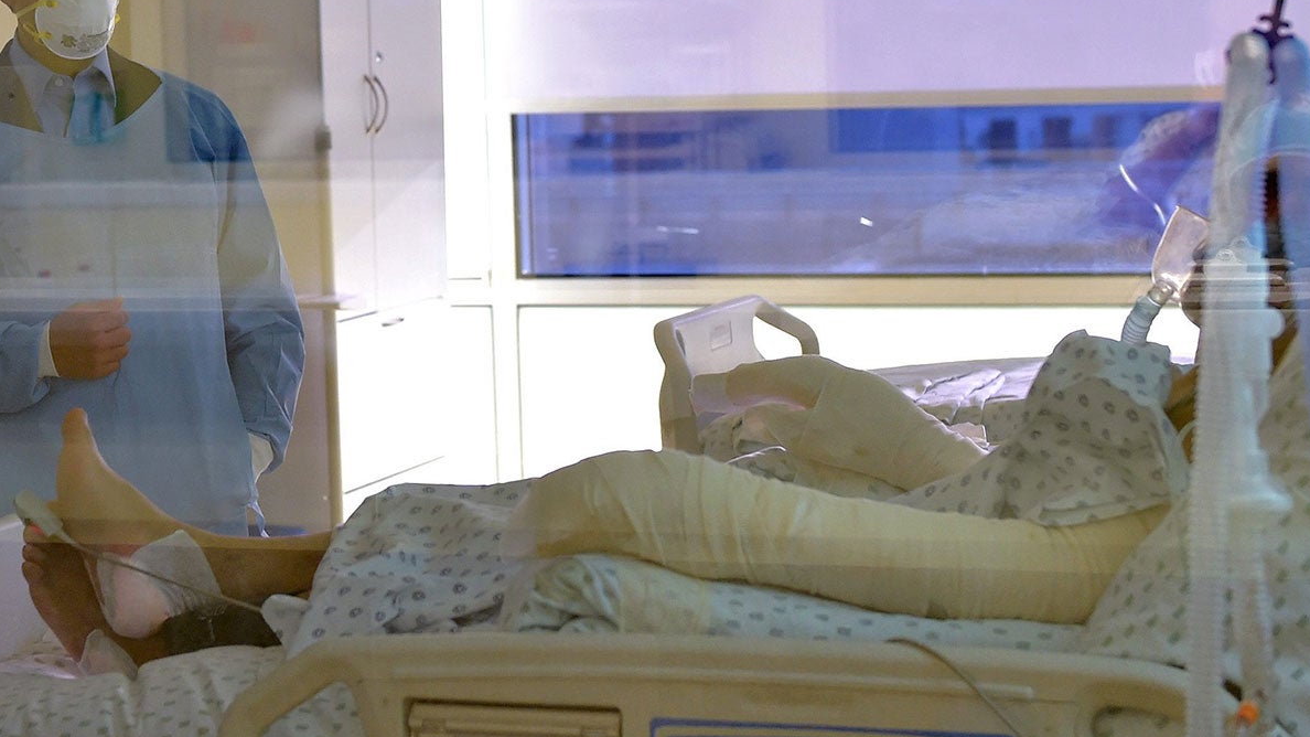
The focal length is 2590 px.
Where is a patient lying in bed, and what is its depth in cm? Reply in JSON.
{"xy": [760, 488], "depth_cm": 255.0}
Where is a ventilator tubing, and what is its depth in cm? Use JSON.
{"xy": [1227, 455], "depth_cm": 225.0}
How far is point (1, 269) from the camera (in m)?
2.666
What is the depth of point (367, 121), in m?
2.603
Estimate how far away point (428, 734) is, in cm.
239.8
